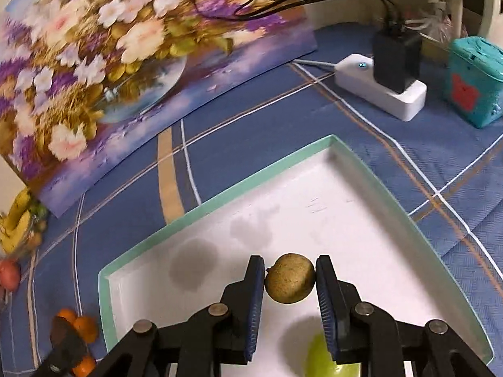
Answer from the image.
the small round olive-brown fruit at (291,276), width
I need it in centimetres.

2.6 cm

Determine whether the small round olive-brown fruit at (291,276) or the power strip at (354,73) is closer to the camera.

the small round olive-brown fruit

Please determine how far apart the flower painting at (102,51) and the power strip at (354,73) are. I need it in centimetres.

35.4 cm

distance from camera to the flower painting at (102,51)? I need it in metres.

0.235 m

